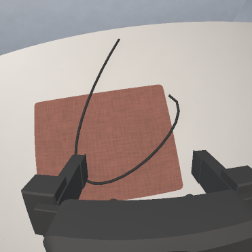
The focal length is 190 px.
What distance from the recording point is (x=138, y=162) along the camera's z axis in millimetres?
354

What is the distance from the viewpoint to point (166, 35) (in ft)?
1.382

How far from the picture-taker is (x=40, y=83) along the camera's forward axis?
1.292 feet

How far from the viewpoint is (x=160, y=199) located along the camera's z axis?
0.074m

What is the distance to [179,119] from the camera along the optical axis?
1.223ft

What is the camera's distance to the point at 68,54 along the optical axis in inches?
16.16

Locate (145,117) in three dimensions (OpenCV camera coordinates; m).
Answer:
(0.038, -0.016, 0.374)

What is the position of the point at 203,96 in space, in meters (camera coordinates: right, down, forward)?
(0.165, -0.060, 0.384)

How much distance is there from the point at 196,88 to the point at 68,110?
0.270 metres

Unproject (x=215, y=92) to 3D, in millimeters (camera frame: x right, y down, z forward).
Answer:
(196, -70, 386)

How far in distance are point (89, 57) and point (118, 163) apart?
239 mm

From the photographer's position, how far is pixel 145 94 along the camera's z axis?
0.385 meters

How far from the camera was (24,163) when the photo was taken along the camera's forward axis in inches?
13.91

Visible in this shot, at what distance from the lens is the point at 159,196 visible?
0.339 meters
